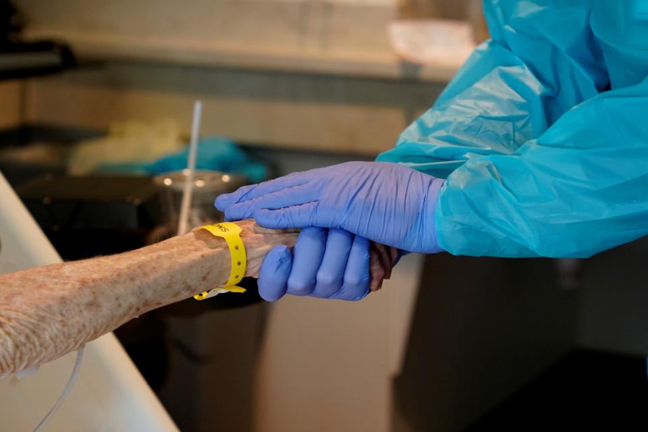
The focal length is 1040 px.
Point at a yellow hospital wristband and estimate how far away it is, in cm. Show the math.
Location: (234, 255)
Edges: (227, 290), (229, 222)
Span in the image = sqrt((229 - 227)^2 + (290 - 222)^2) = 68 px
Actual span ≈ 5.7 cm
Distance from the camera = focal length * actual span / span in the image = 1040 * 5.7 / 68 = 87.2 cm
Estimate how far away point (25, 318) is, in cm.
74.0
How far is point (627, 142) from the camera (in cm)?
83.0
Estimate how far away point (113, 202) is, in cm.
119.3
